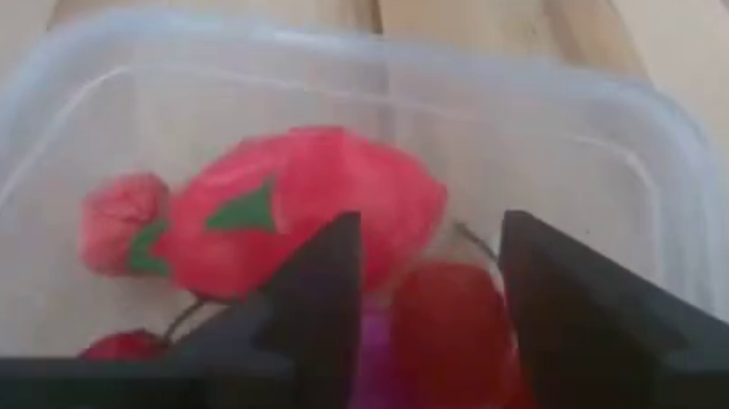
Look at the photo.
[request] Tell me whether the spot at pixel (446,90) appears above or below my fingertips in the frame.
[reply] Above.
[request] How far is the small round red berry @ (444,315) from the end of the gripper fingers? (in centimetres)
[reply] ~1.6 centimetres.
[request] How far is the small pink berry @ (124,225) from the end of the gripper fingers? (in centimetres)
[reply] ~9.4 centimetres.
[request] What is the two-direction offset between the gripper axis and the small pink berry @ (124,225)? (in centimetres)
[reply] Left 8.1 centimetres / down 2.3 centimetres.
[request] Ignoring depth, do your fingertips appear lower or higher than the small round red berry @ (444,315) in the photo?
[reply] Higher.
